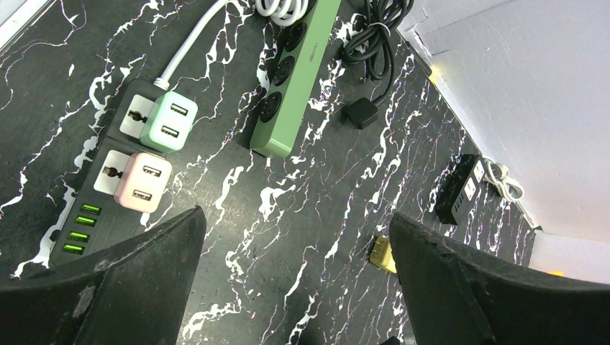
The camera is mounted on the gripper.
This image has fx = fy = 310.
Question: Which side of the green power strip, right or left, should a spoon go if it must sit between the green power strip and the yellow plug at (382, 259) in the picture?
Answer: right

Question: An instruction says 'move ___ from the yellow plug to reach the green power strip' in the camera's view. Which word would make it wrong, left or right?
Answer: right

Question: If y increases upward from the bottom of the image, is the y of the yellow plug minus the y of the green power strip positive or negative?
Answer: negative

